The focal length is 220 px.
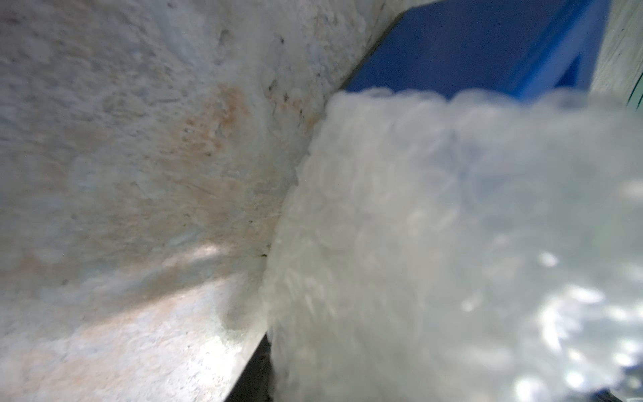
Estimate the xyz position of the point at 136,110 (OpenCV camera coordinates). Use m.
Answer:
(-0.055, -0.027, 0.069)

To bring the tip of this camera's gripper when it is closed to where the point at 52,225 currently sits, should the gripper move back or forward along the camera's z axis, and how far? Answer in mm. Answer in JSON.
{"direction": "back", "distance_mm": 28}

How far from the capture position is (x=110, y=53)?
0.203ft

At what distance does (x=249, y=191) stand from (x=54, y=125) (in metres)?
0.057

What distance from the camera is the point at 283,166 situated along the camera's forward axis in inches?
3.90

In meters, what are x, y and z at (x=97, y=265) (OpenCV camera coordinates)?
(-0.075, 0.020, 0.077)

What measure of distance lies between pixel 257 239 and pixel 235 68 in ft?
0.215

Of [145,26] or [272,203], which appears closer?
[145,26]

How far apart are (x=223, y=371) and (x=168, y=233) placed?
0.281 feet

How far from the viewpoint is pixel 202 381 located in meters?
0.119

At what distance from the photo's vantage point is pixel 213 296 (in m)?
0.104

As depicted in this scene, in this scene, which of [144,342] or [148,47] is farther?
[144,342]

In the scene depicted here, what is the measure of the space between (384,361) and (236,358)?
4.21 inches

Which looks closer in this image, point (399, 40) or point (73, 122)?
point (73, 122)

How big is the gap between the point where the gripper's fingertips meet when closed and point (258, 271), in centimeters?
3.9

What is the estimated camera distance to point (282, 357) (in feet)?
0.216

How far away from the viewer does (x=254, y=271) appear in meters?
0.111

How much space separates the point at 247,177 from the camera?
9.3 centimetres

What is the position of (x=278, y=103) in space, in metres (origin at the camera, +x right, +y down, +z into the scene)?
(-0.016, -0.036, 0.089)

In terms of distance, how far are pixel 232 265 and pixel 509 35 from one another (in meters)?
0.125

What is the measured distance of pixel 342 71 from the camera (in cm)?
9.7

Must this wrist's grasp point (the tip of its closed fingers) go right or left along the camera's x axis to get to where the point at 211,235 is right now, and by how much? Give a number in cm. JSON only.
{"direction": "left", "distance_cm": 4.4}

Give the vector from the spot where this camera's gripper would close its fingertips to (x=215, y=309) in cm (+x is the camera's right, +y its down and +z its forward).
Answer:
(-4.9, -0.3, 1.2)

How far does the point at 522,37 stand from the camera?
62 mm

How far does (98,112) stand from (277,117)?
5.4 cm
